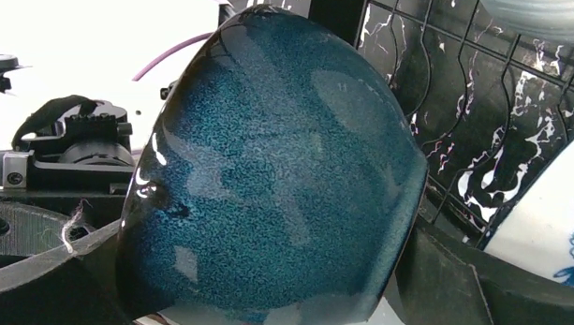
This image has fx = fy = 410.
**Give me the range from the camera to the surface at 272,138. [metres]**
0.095

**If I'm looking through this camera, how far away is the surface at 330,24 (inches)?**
12.7

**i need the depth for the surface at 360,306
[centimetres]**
10.9

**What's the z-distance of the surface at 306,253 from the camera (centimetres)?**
9.7

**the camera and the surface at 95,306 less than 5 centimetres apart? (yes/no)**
no

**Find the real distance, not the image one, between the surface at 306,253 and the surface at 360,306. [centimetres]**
2.6

